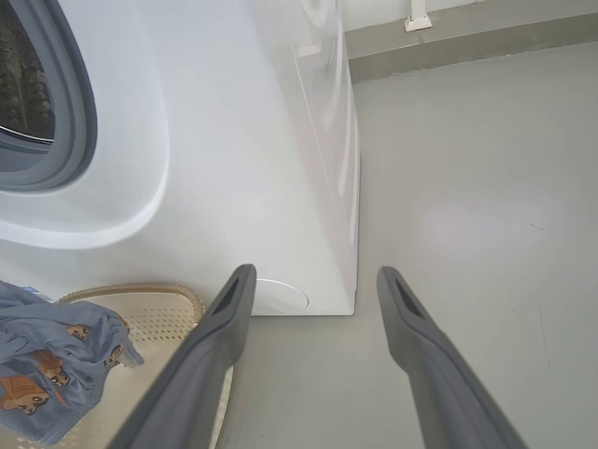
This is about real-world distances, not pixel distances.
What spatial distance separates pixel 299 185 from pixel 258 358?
0.28 meters

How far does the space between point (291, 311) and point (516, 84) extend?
711 mm

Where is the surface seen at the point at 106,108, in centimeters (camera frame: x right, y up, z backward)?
(-14.3, 8.6, -22.8)

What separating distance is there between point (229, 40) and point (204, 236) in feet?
0.61

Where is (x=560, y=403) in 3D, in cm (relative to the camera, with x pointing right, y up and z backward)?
(26.0, -17.7, -28.1)

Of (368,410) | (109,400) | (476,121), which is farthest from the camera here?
(476,121)

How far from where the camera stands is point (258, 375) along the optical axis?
1.302ft

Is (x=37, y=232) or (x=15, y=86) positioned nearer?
(x=37, y=232)

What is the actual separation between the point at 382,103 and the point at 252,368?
66.7cm

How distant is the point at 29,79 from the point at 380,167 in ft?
2.00

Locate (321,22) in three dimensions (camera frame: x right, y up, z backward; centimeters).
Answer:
(2.4, 20.5, -30.5)

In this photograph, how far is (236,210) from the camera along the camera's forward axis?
0.27 m

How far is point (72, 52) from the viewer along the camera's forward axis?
19.7 cm

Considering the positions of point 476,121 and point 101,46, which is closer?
point 101,46

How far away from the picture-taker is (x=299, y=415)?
0.35m

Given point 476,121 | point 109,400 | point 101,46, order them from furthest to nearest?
point 476,121 > point 109,400 > point 101,46

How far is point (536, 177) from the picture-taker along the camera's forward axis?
0.47m

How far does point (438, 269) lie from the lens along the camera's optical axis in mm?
419

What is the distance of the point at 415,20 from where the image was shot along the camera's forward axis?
31.65 inches

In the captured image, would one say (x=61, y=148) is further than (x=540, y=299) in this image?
No

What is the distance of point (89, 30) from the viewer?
18.5 cm

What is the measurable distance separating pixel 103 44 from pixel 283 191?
152 mm

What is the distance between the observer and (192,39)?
0.17 meters
